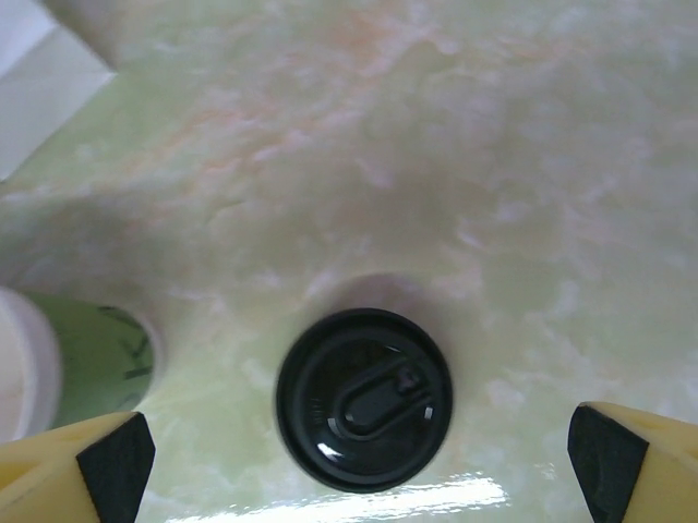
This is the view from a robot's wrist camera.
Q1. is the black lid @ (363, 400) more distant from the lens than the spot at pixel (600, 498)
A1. yes

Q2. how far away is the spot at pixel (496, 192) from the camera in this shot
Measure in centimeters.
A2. It's roughly 24.7 centimeters from the lens.

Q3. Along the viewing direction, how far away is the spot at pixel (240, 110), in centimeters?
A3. It's roughly 27.3 centimeters from the lens.

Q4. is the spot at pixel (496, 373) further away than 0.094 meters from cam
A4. yes

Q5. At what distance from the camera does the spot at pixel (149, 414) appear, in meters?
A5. It's 0.255 meters away.

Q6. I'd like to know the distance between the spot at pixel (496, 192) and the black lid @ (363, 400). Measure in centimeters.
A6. Around 14.0 centimeters.

